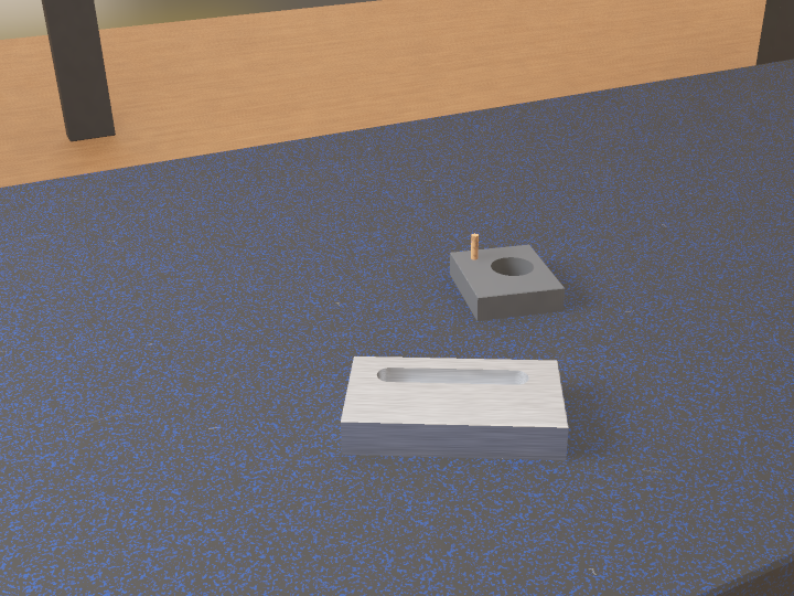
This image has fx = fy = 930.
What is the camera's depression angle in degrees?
28
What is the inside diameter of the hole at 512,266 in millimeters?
29
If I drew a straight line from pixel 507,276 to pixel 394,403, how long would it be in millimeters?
168
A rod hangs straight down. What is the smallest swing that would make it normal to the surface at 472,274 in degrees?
1
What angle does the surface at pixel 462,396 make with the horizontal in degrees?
0
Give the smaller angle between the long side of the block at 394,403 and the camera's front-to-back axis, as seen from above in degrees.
86
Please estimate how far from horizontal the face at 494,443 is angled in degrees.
90
